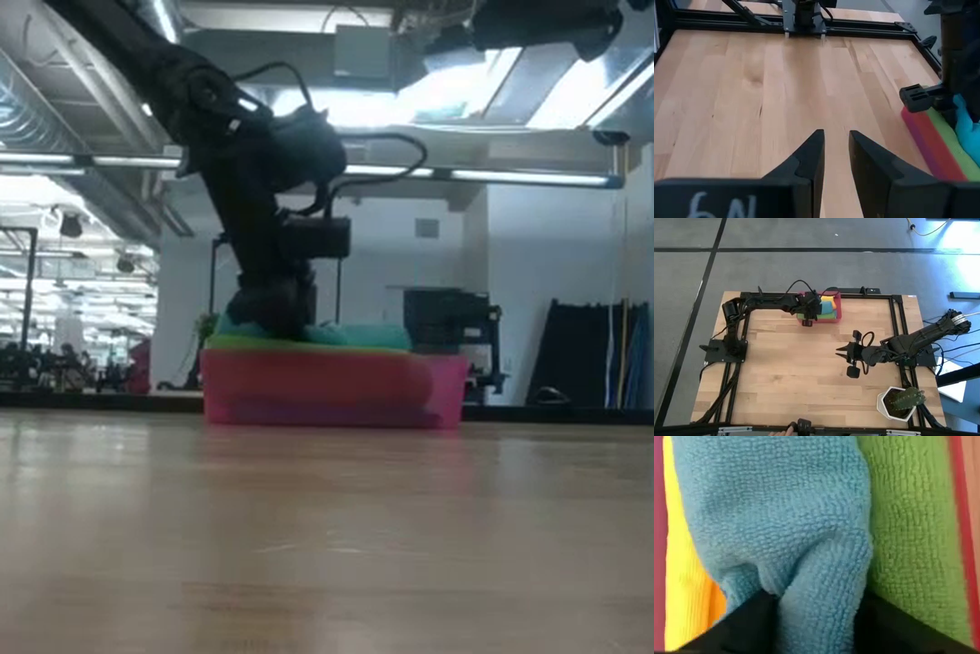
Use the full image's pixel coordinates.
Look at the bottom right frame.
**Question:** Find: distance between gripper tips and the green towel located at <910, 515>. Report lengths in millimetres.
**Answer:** Around 47 mm.

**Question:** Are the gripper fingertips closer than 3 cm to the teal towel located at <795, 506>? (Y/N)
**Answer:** N.

